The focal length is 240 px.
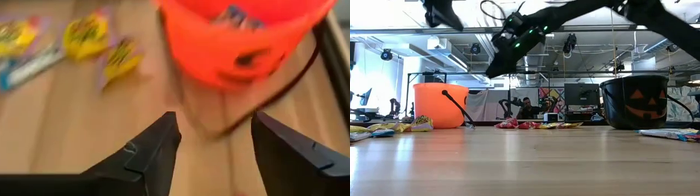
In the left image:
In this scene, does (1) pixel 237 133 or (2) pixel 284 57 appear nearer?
(2) pixel 284 57

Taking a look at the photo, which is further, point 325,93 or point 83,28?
point 83,28

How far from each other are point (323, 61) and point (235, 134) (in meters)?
0.158

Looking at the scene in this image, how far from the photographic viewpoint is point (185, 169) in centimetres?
26.1

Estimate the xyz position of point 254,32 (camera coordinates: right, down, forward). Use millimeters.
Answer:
(58, -47, 167)

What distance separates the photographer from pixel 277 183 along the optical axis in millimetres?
81

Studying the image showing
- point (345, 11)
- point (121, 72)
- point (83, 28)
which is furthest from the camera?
point (345, 11)

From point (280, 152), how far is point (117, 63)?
0.822 feet

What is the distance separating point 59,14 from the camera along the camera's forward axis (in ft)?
1.223

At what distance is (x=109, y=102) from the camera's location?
0.303m

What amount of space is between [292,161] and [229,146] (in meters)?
0.201

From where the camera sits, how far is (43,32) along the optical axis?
35.9 centimetres

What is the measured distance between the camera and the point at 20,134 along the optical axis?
294 millimetres

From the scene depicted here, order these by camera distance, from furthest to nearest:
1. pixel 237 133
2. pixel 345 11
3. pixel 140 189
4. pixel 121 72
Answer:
pixel 345 11, pixel 121 72, pixel 237 133, pixel 140 189

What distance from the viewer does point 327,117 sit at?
0.270m

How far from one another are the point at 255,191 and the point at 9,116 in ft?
0.965

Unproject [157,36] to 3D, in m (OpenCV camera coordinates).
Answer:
(-0.024, -0.087, 0.340)

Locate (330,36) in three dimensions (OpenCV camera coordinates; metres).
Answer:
(0.208, -0.083, 0.301)

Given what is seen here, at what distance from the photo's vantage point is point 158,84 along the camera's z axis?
1.009 feet

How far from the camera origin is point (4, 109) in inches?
12.20

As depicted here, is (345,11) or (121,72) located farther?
(345,11)

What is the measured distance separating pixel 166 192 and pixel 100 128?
0.718ft

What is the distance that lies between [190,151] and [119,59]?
138 millimetres
